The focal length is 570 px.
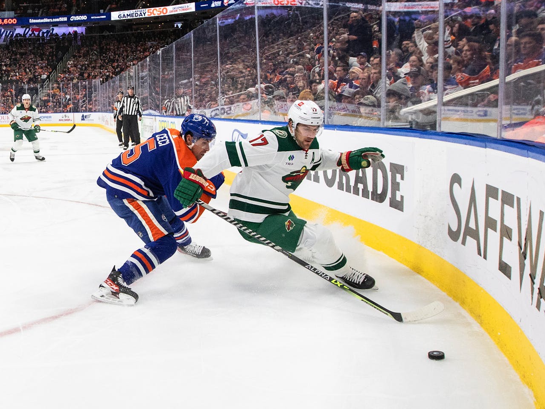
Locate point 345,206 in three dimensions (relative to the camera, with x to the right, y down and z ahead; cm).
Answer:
(51, 2, 401)

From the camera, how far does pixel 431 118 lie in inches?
125

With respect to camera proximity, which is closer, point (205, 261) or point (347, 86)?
point (205, 261)

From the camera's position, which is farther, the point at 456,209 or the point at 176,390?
the point at 456,209

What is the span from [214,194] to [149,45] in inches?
1058

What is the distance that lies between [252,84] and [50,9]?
88.9 ft

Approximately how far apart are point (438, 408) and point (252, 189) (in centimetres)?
144

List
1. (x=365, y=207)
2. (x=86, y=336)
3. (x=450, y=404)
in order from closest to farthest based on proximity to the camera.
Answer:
(x=450, y=404) < (x=86, y=336) < (x=365, y=207)

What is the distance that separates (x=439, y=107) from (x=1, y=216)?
3.70 meters

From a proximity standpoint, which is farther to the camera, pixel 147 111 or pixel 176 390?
pixel 147 111

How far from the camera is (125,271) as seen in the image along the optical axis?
2.71 metres

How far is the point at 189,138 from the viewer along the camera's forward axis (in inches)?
109

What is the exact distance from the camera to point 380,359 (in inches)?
81.2

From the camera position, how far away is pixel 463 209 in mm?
2600

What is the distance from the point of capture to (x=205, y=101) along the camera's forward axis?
319 inches

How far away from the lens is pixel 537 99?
2.11 meters

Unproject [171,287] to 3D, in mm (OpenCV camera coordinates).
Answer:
(-518, 428, 2928)

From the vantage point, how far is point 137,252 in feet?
9.08

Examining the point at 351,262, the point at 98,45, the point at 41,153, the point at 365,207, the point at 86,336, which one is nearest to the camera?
the point at 86,336

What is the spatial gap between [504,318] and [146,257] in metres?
1.60

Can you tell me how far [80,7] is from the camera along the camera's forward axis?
2945 centimetres

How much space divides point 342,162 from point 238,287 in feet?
2.76

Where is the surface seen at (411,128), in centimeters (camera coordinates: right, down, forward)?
(81, -44, 337)
